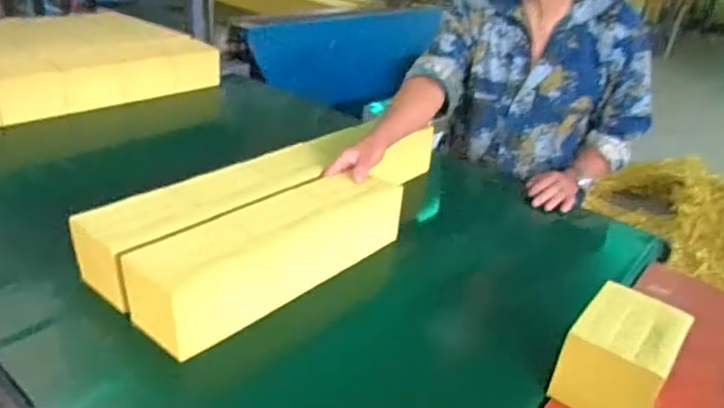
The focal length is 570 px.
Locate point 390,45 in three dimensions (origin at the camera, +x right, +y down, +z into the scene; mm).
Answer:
(138, -766, 2767)

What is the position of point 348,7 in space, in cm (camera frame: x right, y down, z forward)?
(-6.1, -85.6, 249.6)

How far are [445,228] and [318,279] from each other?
0.630 m

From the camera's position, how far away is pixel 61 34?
163.7 cm

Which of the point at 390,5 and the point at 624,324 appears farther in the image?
the point at 390,5

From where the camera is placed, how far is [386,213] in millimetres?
994

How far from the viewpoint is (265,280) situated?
839 mm

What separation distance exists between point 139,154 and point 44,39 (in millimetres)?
435

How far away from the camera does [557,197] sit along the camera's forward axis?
1.232 meters

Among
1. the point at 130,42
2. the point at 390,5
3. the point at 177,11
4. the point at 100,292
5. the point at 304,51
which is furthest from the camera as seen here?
the point at 390,5

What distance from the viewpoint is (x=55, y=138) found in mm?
1449

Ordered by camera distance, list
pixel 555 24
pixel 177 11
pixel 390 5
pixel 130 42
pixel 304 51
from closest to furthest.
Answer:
pixel 555 24 → pixel 130 42 → pixel 177 11 → pixel 304 51 → pixel 390 5

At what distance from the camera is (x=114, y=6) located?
190.4 cm

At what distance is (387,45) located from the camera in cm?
275.6

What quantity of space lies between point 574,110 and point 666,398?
69.9cm

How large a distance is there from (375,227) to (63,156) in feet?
3.293

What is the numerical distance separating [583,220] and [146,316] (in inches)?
45.81

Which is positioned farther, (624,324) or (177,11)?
(177,11)

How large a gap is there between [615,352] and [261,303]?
47.7 centimetres

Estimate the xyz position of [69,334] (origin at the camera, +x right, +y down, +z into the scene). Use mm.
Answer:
(-390, 174, 738)

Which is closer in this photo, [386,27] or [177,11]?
[177,11]

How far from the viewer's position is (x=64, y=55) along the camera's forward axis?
4.943ft

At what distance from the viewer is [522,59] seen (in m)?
1.252
